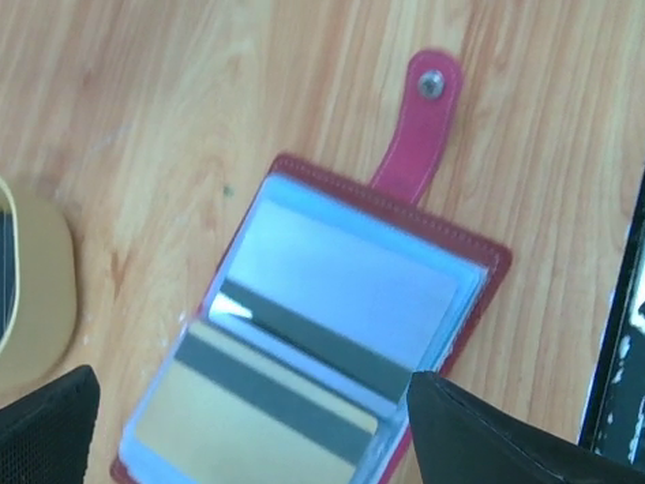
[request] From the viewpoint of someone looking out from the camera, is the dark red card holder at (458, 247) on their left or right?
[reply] right
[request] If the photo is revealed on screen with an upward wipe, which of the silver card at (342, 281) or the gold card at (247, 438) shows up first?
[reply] the gold card
